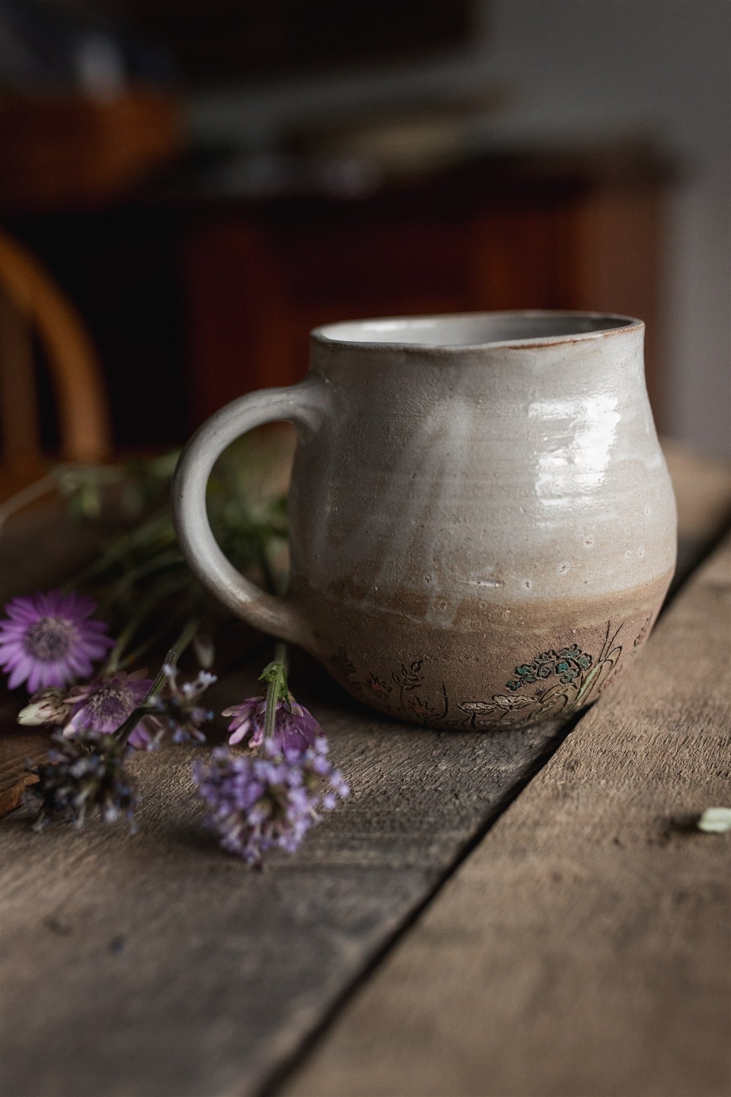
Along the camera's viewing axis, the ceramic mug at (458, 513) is 36 centimetres out.
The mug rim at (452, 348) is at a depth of 36 centimetres.
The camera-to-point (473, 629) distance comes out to 37 centimetres.
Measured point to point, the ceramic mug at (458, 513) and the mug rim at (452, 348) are 4 centimetres apart.
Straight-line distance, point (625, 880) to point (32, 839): 14 centimetres.
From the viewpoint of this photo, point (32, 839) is 35 centimetres away.
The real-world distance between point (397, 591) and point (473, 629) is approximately 2 centimetres.
